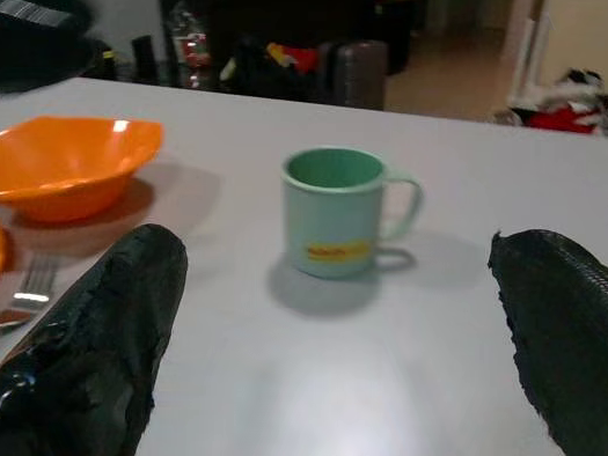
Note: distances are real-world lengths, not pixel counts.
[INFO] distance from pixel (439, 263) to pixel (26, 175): 39.1cm
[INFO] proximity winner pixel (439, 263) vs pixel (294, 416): Pixel (294, 416)
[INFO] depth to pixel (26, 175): 45.3cm
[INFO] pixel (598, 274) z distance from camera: 7.3cm
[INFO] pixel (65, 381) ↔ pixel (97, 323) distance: 0.8cm
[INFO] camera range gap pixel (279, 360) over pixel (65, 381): 21.9cm
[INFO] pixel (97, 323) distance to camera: 6.7cm
